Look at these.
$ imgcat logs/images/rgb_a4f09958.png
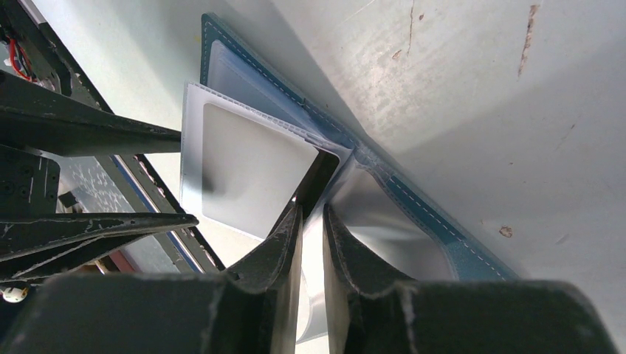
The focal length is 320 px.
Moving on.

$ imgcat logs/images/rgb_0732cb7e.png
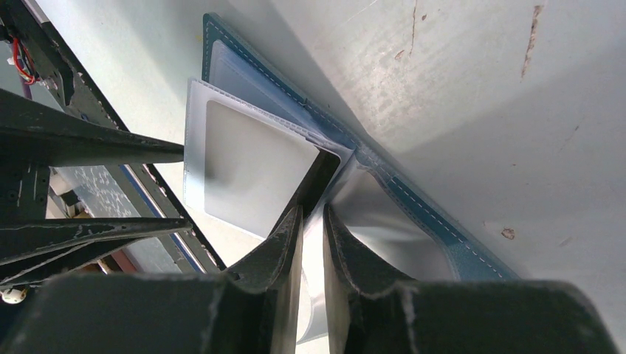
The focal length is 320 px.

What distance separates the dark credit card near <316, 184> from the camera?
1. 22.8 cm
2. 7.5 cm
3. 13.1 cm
3
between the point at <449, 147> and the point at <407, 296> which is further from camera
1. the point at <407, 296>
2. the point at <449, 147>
2
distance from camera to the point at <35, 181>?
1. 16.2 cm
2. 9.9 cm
1
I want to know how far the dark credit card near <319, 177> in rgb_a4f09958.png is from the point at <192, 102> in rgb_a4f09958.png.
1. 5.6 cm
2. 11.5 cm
1
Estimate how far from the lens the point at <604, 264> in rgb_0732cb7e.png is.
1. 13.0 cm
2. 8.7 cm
2
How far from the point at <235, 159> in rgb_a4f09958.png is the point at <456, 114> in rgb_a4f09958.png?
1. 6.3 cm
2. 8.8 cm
2
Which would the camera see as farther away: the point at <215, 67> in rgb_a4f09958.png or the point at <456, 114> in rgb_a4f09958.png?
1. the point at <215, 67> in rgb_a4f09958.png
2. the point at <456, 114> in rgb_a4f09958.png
1
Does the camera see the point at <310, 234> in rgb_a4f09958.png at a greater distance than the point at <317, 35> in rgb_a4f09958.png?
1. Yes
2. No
1
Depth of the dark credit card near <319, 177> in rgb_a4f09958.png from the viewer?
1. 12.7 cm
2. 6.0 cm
1
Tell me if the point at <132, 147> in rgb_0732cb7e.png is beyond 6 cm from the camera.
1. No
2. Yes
2
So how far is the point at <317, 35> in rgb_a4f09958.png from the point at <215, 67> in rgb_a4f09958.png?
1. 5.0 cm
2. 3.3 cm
1
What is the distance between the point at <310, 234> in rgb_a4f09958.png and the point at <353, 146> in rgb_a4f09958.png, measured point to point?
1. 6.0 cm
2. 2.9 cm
1
